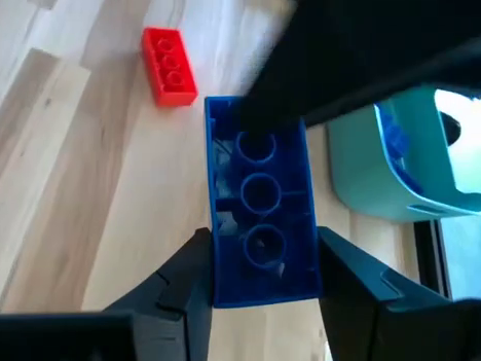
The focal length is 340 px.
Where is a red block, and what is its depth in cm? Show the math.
Location: (163, 49)
Opposite edges: (157, 28), (179, 105)
Size in pixels = sqrt((179 - 157)^2 + (105 - 28)^2) = 80 px
True size ≈ 6.9 cm
Depth = focal length * true size / size in pixels = 340 * 6.9 / 80 = 29.3 cm
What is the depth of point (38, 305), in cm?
19.6
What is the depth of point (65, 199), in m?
0.223
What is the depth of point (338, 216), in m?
0.331
